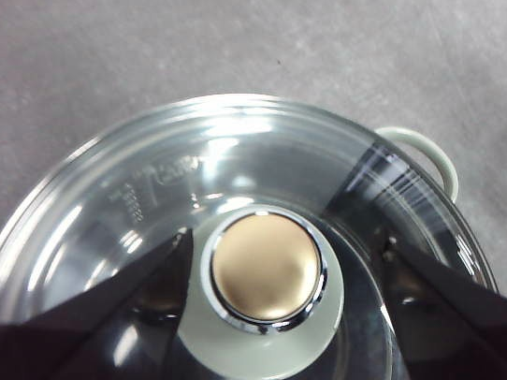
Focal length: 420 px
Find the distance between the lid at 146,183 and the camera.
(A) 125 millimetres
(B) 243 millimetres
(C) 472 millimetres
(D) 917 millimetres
(B)
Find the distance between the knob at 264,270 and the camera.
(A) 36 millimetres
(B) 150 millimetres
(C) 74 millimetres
(B)
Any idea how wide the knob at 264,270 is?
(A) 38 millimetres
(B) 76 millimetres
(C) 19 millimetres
(A)
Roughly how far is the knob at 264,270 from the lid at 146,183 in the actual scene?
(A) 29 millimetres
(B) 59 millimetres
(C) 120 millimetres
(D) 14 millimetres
(C)
